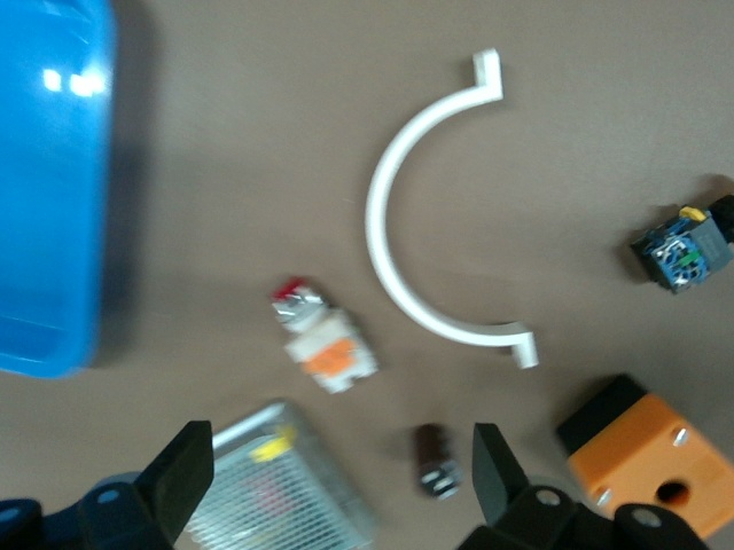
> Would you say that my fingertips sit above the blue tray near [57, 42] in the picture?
no
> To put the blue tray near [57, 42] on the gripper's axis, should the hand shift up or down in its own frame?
up
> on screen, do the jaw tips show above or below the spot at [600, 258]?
below
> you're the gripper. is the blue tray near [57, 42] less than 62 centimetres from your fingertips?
yes
